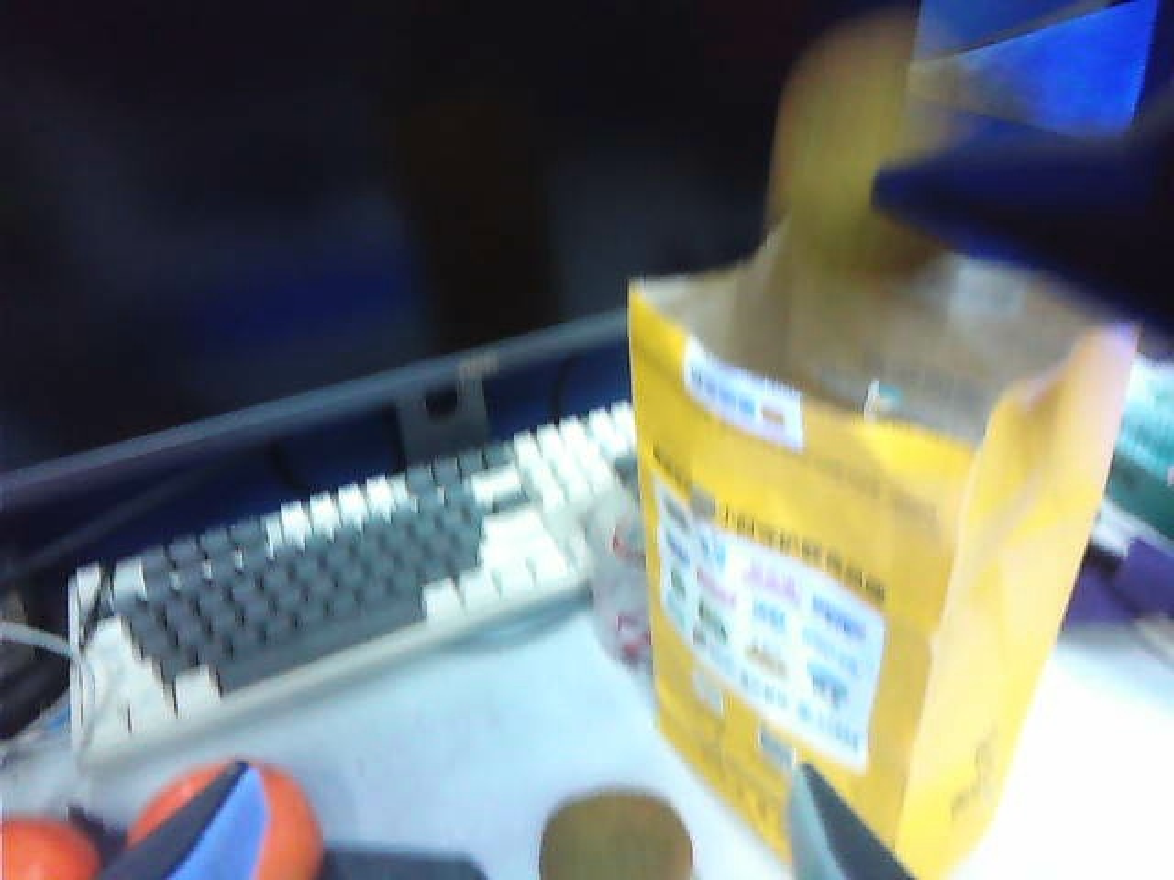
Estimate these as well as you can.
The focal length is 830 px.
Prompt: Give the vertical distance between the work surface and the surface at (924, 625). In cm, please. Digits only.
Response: 21.0

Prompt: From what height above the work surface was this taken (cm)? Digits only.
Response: 41.1

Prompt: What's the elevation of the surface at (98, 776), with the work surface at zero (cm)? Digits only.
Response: 0.0

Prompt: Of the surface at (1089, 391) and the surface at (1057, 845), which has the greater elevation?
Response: surface at (1089, 391)

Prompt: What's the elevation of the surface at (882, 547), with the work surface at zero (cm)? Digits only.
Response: 23.2

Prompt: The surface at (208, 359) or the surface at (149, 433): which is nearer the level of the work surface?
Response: surface at (149, 433)

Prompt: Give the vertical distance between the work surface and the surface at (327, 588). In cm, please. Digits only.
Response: 4.5

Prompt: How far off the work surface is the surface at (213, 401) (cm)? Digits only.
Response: 19.5

